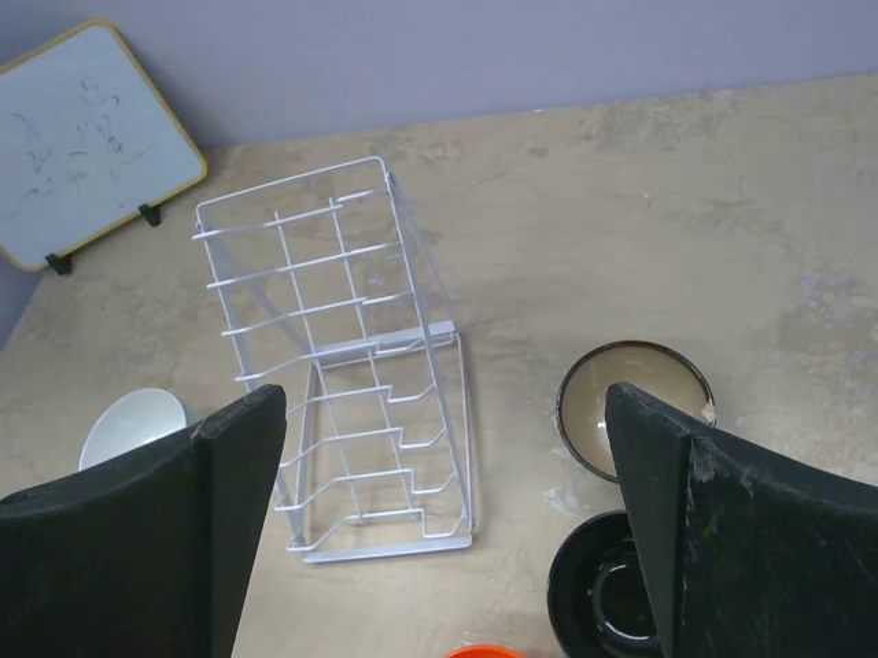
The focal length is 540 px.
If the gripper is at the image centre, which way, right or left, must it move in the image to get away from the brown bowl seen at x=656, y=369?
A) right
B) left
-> B
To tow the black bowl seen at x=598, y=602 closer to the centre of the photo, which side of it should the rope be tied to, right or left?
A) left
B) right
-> A
